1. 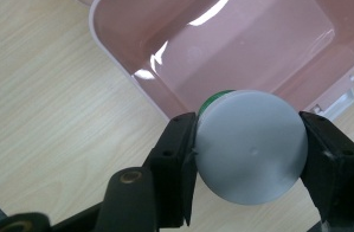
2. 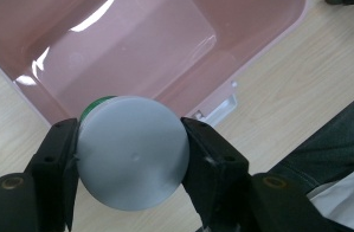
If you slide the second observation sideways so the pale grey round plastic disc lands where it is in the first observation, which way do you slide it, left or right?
right
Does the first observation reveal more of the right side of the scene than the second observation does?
no
